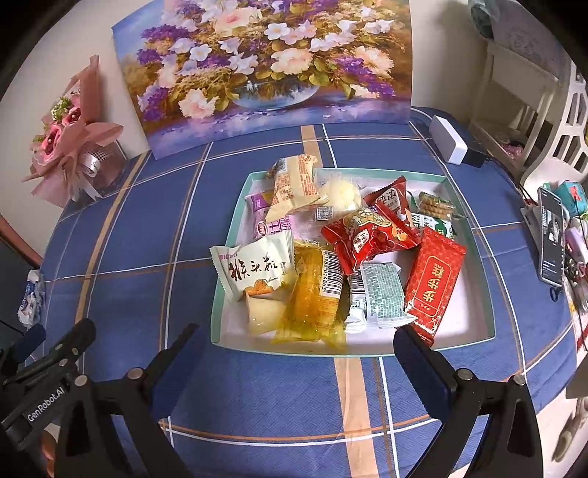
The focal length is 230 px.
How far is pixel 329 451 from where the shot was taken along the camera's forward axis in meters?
0.156

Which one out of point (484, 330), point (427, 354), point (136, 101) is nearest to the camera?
point (427, 354)

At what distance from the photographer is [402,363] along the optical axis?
92 mm

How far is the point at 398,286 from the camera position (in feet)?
0.639

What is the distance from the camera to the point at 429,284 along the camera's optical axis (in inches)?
7.98

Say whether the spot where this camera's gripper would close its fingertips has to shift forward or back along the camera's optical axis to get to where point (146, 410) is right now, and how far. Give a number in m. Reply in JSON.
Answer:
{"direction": "back", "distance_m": 0.083}

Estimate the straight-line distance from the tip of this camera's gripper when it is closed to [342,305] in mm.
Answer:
77

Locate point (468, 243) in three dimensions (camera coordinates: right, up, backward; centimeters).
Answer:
(21.3, 1.9, -22.3)

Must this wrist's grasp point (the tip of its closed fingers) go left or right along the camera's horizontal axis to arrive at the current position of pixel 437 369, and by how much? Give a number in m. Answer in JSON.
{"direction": "right", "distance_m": 0.052}

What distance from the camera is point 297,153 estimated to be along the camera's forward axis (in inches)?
14.10

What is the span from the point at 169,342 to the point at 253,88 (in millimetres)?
445

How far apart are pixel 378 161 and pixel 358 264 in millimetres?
226

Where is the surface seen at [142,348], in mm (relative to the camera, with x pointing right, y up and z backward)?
(-199, -115, -223)

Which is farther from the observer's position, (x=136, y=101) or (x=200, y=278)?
(x=136, y=101)

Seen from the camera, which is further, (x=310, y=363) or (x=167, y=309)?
(x=167, y=309)

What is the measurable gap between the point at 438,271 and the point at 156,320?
339 millimetres

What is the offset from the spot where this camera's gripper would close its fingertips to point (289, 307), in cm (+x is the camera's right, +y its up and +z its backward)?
(-0.8, -0.7, -7.1)

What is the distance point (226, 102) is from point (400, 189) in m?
0.367

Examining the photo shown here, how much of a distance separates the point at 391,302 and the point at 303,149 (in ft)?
0.988

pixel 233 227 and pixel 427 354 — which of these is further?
pixel 233 227

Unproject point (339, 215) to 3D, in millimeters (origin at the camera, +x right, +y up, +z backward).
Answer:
(45, 46, -239)

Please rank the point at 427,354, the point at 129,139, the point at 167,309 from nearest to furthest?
the point at 427,354 < the point at 167,309 < the point at 129,139

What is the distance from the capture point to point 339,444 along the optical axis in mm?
159

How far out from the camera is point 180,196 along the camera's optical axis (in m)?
0.344

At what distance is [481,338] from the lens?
18.0cm

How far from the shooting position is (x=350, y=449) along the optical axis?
0.154m

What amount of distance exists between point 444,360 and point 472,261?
0.214 metres
